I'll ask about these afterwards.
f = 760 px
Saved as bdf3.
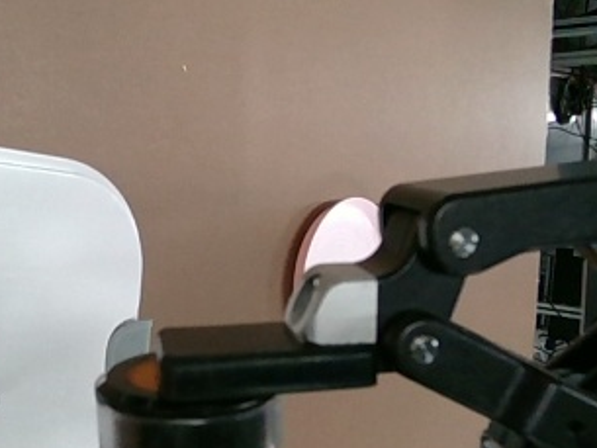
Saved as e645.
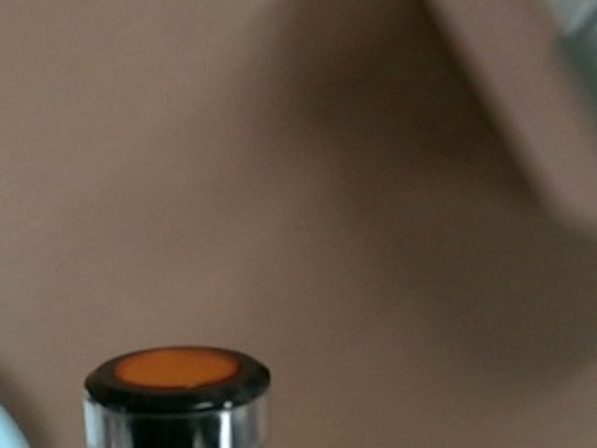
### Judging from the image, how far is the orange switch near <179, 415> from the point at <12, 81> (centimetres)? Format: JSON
{"value_cm": 25.5}

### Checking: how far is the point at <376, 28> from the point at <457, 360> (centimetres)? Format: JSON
{"value_cm": 17.1}

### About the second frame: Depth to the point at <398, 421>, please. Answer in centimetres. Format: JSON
{"value_cm": 39.3}

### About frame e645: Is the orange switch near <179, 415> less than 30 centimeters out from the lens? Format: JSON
{"value": true}

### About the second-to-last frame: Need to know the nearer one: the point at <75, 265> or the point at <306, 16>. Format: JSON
{"value": "point at <75, 265>"}

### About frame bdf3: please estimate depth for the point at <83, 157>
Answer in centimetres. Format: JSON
{"value_cm": 56.8}

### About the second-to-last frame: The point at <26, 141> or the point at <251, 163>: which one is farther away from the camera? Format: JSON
{"value": "point at <251, 163>"}

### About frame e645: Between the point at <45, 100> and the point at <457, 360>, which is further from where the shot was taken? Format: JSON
{"value": "point at <457, 360>"}

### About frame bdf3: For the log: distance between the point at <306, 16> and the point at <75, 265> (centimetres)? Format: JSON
{"value_cm": 46.3}

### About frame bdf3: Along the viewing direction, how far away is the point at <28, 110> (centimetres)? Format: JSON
{"value_cm": 52.9}

